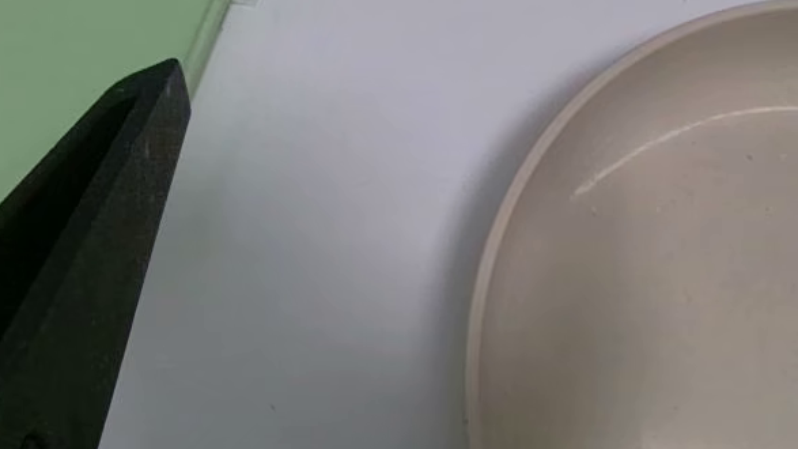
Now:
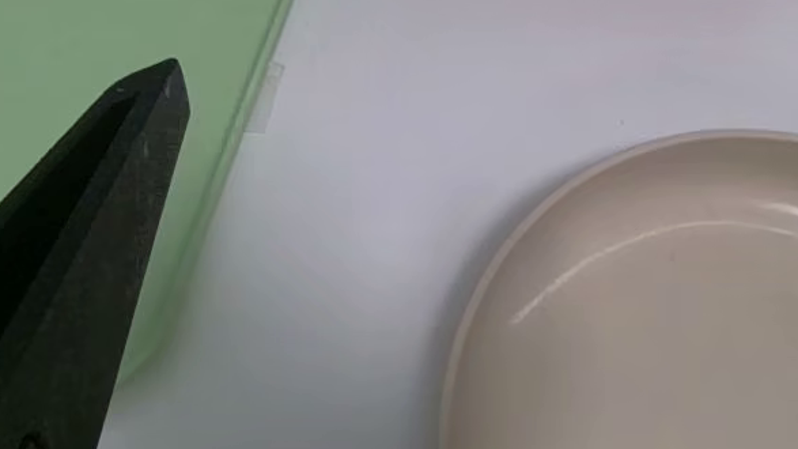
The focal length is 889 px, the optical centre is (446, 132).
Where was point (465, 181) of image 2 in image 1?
[495, 66]
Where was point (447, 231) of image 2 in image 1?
[474, 124]
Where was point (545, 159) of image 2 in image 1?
[591, 42]
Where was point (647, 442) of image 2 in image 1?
[719, 376]
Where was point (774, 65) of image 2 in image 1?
out of view
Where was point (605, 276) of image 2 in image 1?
[666, 177]
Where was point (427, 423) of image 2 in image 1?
[449, 350]
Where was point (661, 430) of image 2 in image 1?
[735, 361]
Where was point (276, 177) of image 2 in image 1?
[268, 59]
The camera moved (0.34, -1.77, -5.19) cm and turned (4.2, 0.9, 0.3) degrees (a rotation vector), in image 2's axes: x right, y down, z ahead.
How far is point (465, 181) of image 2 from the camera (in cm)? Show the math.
In image 1: (495, 66)
Lens distortion: small
Without the rotation = (495, 66) rotated by (-4.2, -0.9, -0.3) degrees = (481, 131)
Shift in y = 131 - 181 = -50 px
Pixels from centre = 131 - 132 = -1 px
Depth = (focal length * move down - pixels from centre * move ahead) / shift = (889 * (-1.77) - (-1) * (-5.19)) / (-50) = (-1573.53 - 5.19) / (-50) = -1578.72 / (-50) = 31.6 cm
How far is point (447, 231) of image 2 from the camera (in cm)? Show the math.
In image 1: (474, 124)
Lens distortion: small
Without the rotation = (474, 124) rotated by (-4.2, -0.9, -0.3) degrees = (460, 189)
Shift in y = 189 - 231 = -42 px
Pixels from centre = 189 - 132 = 57 px
Depth = (focal length * move down - pixels from centre * move ahead) / shift = (889 * (-1.77) - 57 * (-5.19)) / (-42) = (-1573.53 - (-295.83)) / (-42) = -1277.7 / (-42) = 30.4 cm
